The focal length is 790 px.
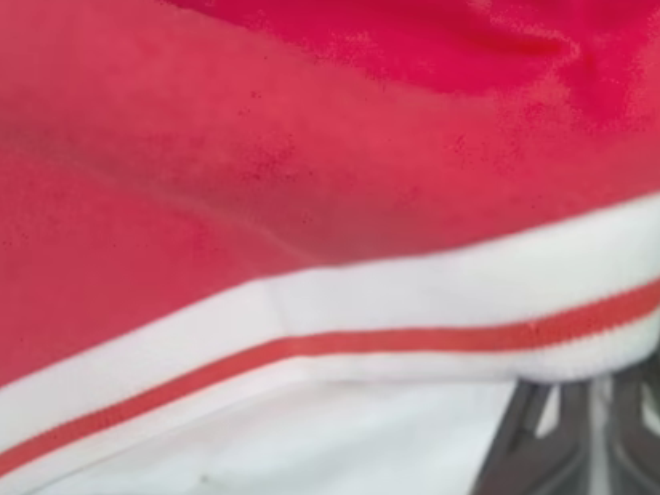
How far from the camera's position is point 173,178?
0.126m

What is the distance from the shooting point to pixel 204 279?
0.145 metres

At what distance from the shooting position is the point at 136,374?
145 mm

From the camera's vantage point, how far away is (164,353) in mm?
144

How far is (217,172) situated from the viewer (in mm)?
122

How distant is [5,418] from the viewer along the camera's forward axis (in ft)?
0.498

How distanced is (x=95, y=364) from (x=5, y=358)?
17 millimetres

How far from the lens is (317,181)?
11.6 centimetres

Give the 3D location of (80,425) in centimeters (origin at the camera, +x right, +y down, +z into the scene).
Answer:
(-4.0, 3.0, 14.8)

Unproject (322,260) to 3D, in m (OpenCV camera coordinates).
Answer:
(-0.001, 0.002, 0.127)

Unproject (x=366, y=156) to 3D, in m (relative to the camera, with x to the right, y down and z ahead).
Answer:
(0.005, -0.013, 0.111)

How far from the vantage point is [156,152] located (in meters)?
0.125

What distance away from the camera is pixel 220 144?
0.120m
